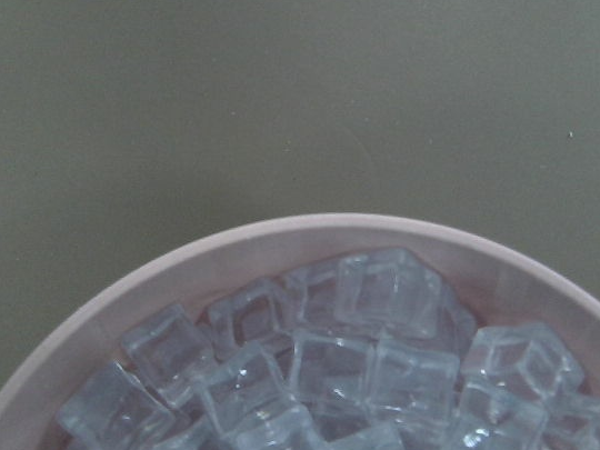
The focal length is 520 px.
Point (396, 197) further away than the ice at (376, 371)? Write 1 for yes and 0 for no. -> 1
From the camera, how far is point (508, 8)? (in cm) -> 24.3
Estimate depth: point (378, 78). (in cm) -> 23.7
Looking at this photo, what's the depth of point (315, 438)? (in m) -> 0.146
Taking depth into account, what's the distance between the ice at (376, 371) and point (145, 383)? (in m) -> 0.069
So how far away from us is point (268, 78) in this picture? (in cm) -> 23.5
